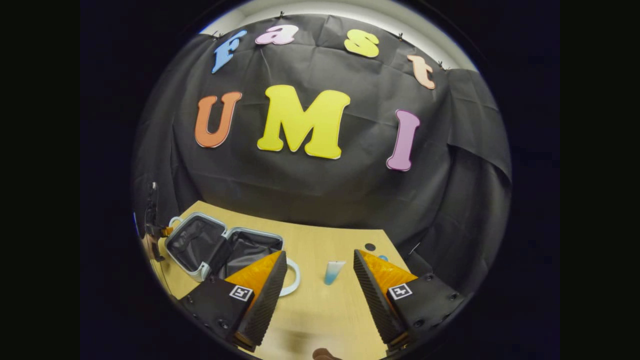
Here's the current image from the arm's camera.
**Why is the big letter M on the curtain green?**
It isn't green; it's yellow.

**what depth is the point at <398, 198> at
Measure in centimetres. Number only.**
77.8

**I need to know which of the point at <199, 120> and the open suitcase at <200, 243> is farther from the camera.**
point at <199, 120>

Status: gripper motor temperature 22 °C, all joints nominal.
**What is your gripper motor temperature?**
22 °C.

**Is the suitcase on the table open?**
Yes, it's open.

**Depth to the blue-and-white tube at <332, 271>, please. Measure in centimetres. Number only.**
43.3

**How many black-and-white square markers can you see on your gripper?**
There are two square markers on the gripper.

